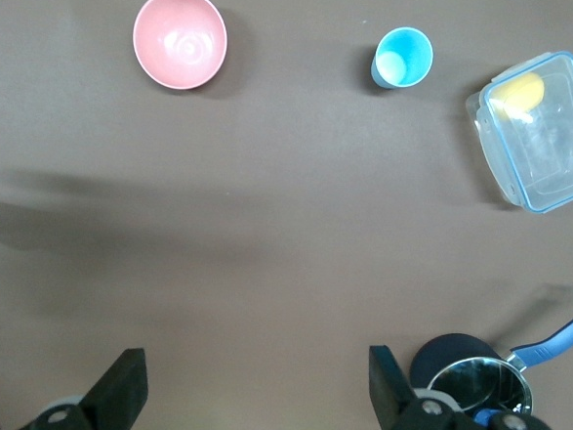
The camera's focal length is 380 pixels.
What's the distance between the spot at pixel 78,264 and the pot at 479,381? Approximately 0.708 m.
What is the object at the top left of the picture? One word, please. Bowl
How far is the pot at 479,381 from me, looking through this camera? Maybe 0.626 m.
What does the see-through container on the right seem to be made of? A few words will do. Clear plastic
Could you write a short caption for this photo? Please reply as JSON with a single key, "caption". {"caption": "Assorted kitchenware spread over a plain surface, seen from above with dark gripper parts at the bottom edge"}
